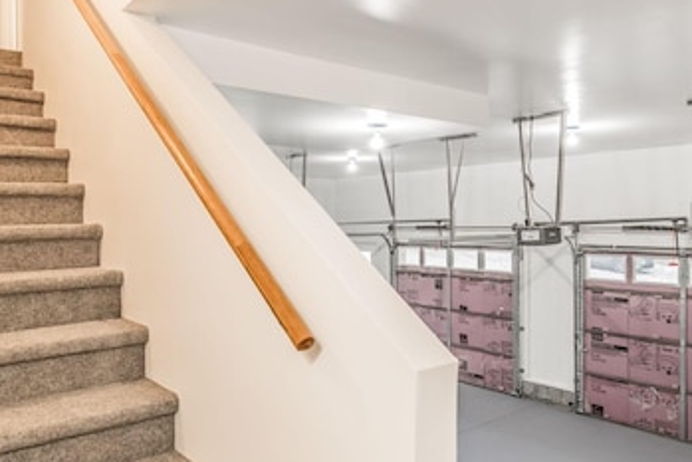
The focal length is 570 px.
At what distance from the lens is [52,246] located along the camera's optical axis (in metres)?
2.16

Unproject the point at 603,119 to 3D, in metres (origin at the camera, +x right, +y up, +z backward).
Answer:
(1.72, 0.74, -3.74)

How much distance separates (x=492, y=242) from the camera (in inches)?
264

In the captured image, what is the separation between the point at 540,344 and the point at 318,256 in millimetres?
5819

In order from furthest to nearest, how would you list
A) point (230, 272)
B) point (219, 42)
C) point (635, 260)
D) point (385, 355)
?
point (635, 260), point (219, 42), point (230, 272), point (385, 355)

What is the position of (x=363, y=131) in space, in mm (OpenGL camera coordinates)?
(121, 641, -3685)

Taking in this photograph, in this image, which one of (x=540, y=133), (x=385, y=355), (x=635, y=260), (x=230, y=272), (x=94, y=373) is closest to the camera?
(x=385, y=355)

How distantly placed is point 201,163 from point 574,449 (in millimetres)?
4617

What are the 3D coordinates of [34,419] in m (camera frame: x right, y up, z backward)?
(-0.83, -0.50, -1.52)

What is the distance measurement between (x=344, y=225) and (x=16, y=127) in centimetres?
640

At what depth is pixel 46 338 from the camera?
5.79ft

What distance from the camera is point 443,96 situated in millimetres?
2914

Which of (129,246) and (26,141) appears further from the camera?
(26,141)

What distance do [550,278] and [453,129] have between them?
3.36 metres

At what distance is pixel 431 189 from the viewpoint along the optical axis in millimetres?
7601

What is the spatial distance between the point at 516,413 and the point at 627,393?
111 cm

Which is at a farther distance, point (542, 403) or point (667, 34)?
point (542, 403)

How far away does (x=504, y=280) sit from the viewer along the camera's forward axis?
664 cm

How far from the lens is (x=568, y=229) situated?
6.06 meters

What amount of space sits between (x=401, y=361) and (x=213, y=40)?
5.58 feet

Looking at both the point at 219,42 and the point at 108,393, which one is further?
the point at 219,42

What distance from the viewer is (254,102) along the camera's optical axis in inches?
111

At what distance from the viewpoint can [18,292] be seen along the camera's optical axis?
1.85 metres
